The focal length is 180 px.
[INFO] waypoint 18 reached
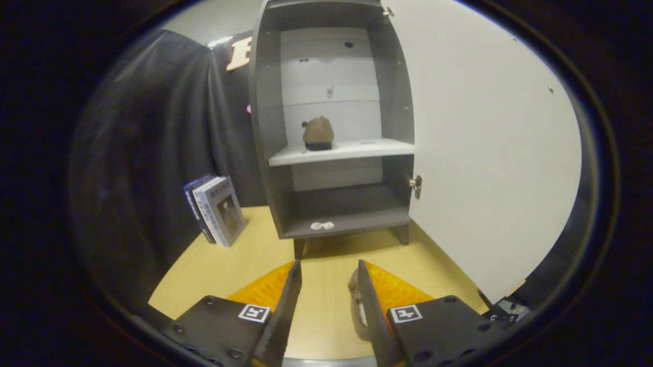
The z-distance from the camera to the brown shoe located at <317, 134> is thirty-nine centimetres.
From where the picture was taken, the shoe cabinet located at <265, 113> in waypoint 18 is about thirty-seven centimetres away.
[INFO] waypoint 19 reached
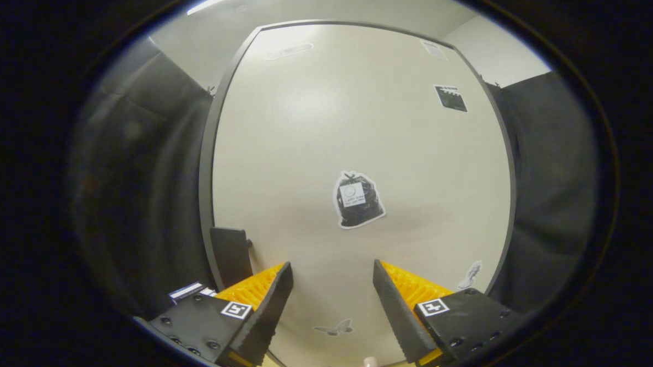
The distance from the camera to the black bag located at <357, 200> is fifteen centimetres.
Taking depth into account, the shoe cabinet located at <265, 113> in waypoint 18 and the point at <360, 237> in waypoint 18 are forty-eight centimetres apart.
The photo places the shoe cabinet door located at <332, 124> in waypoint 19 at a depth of sixteen centimetres.
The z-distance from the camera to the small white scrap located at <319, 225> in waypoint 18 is forty-three centimetres.
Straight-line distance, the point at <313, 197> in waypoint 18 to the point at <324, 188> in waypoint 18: nine centimetres.
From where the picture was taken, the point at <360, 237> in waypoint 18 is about fifty-three centimetres away.
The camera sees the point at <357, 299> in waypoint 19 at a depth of fourteen centimetres.
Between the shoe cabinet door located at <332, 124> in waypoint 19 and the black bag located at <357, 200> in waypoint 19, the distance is eight centimetres.
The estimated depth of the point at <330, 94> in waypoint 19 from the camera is seventeen centimetres.
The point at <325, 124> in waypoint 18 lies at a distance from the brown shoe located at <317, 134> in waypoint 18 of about three centimetres.
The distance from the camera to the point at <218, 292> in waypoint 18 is thirty-two centimetres.
